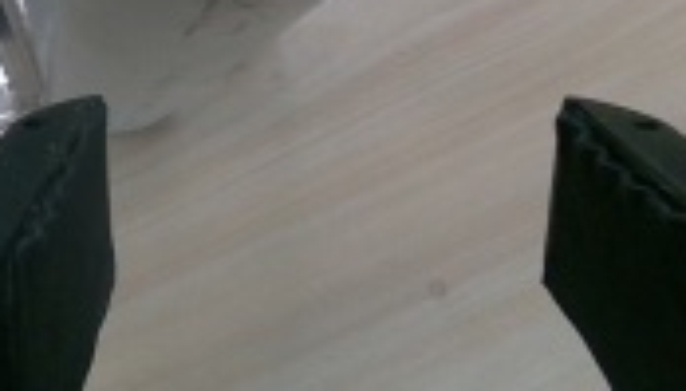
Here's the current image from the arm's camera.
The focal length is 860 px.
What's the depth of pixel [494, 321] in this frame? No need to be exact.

Approximately 0.29 m.

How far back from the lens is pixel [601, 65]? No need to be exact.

Approximately 0.30 m.

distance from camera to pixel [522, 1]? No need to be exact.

Approximately 0.29 m.

